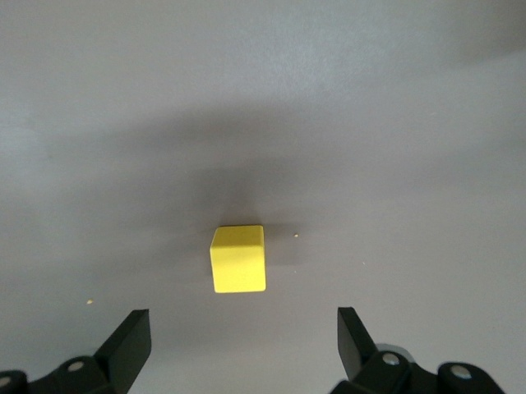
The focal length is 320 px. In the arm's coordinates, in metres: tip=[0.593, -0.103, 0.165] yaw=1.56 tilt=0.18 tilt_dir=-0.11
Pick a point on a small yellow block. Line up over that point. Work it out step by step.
Small yellow block: pixel (238, 245)
Going straight down, the gripper lands at: (255, 206)
Offset right in the picture: about -0.015 m
Offset up in the picture: about -0.023 m
Picture right, in the arm's axes = (cos(yaw), sin(yaw)) = (cos(1.56), sin(1.56)) = (0.011, 1.000)
Picture up, in the arm's axes = (-sin(yaw), cos(yaw)) = (-1.000, 0.011)
Move = offset right * picture right + offset up * picture up = -0.015 * (0.011, 1.000) + (-0.023) * (-1.000, 0.011) = (0.023, -0.015) m
New position = tip + move = (0.593, -0.103) + (0.023, -0.015) = (0.616, -0.118) m
Length of the move = sqrt(0.023^2 + (-0.015)^2) = 0.027 m
Lined up before moving (within 0.02 m)? 0.027 >= 0.02, so no
